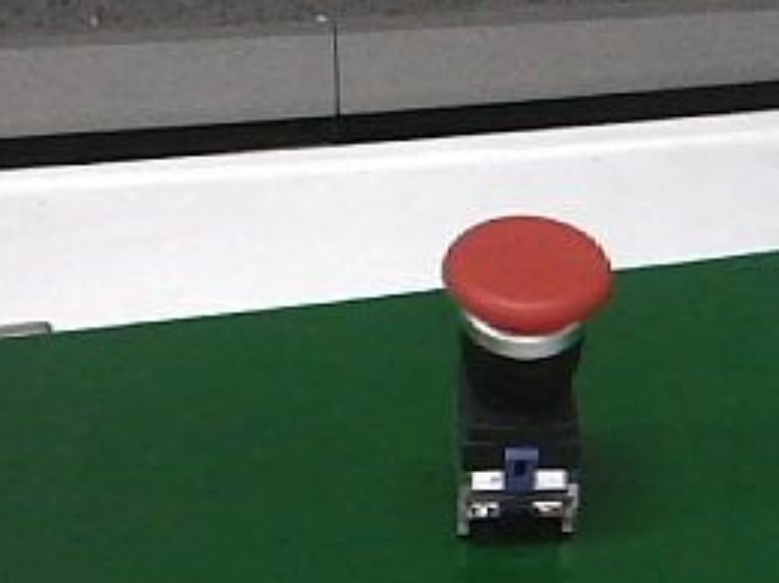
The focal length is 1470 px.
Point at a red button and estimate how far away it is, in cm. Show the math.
Location: (527, 274)
Edge pixels: (443, 276), (612, 276)
Span in pixels = 612 - 443 = 169 px
Real span: about 3.7 cm
Depth = focal length * real span / span in pixels = 1470 * 3.7 / 169 = 32.2 cm
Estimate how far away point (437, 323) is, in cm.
42.5
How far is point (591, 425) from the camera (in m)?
0.398
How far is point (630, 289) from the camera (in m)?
0.438
